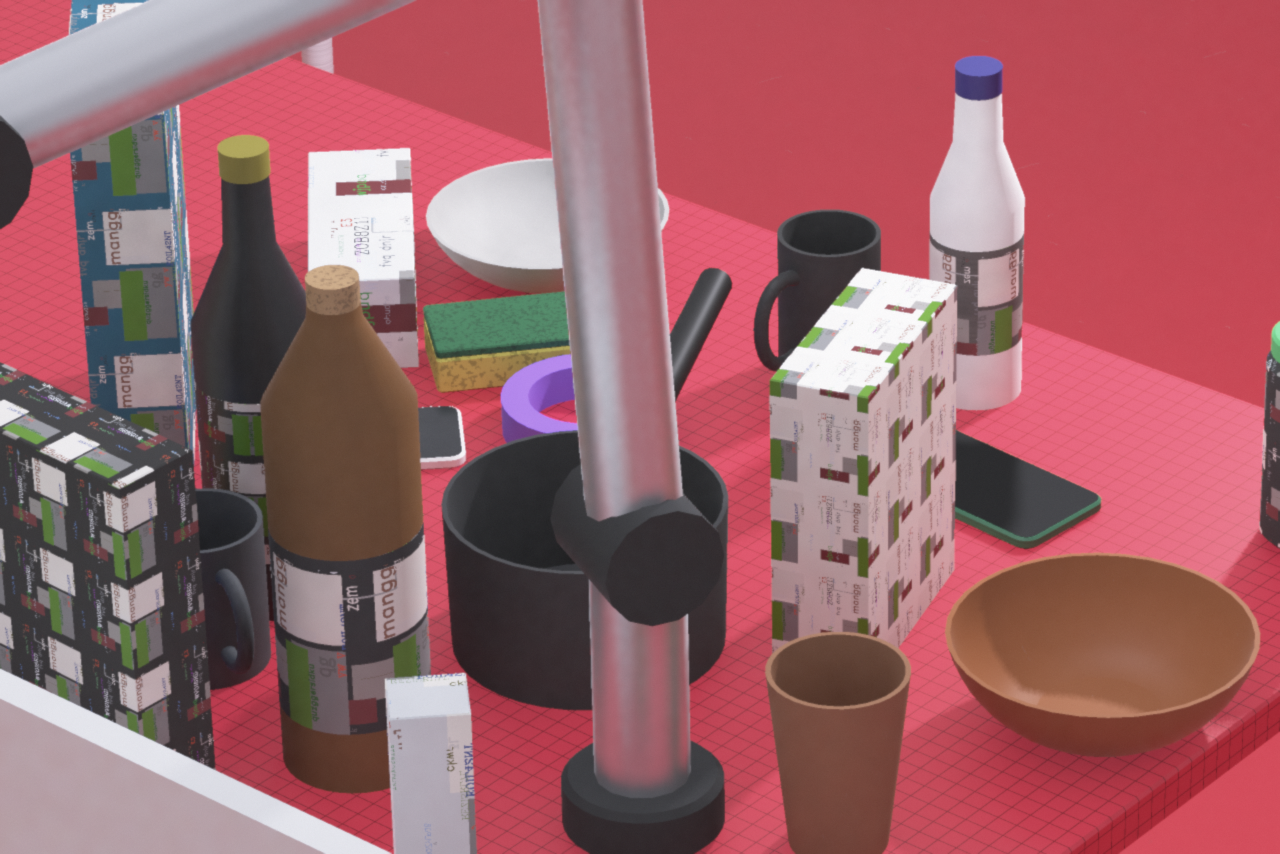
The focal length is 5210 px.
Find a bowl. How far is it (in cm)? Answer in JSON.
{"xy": [1102, 650], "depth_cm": 307.8}
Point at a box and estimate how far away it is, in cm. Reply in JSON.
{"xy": [369, 236], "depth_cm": 344.2}
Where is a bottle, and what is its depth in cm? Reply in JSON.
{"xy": [981, 240], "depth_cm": 329.7}
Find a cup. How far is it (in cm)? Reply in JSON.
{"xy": [838, 738], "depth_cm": 285.2}
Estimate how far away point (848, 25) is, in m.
5.658
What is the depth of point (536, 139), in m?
5.429
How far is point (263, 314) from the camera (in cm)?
305.5
